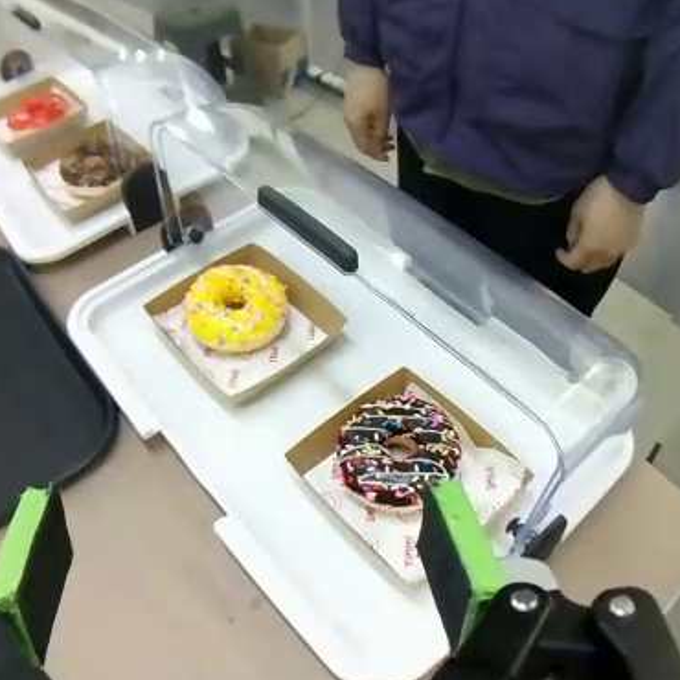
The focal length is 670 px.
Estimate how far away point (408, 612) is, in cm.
40.9
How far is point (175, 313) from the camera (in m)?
0.623
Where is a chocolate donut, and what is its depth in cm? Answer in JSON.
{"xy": [397, 445], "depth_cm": 49.0}
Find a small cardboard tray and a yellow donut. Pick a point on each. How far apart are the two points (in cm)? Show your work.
Small cardboard tray: at (238, 377), depth ≈ 56.1 cm
Yellow donut: at (238, 304), depth ≈ 58.4 cm
Gap in the image plane ≈ 6.2 cm
Depth gap = 58.4 - 56.1 = 2.3 cm
Straight-line distance = √(gap in the image plane² + depth gap²) = √(6.2² + 2.3²) = 6.6 cm
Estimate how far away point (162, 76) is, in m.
0.661
